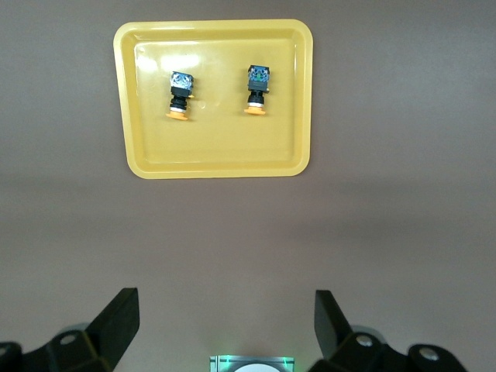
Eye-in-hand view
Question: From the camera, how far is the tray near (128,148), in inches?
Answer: Around 21.3 in

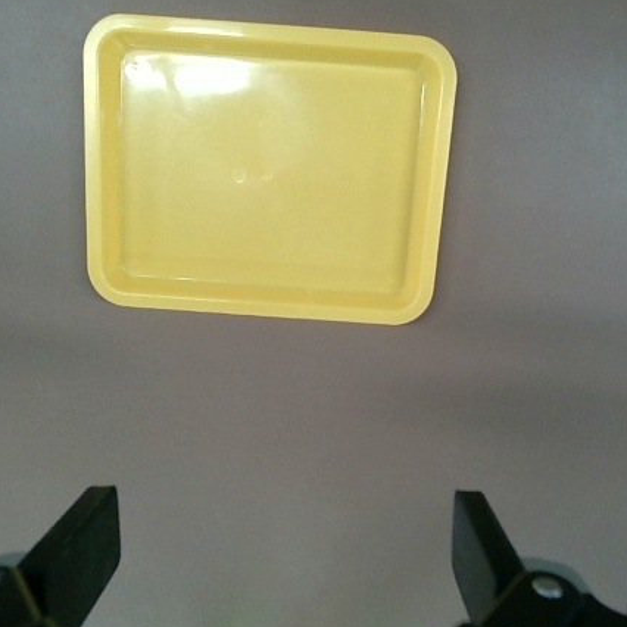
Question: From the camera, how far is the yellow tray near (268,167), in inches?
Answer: Around 21.8 in

